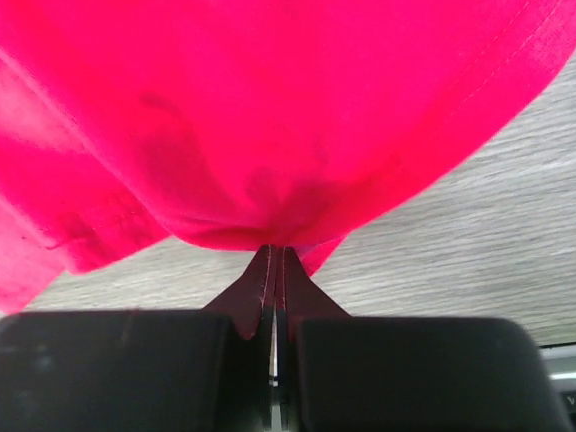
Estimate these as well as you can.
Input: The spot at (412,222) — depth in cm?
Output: 14.8 centimetres.
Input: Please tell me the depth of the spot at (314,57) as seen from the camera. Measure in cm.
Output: 11.4 centimetres.
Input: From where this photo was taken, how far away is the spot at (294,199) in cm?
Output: 13.4 centimetres.
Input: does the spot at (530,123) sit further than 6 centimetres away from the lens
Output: Yes.
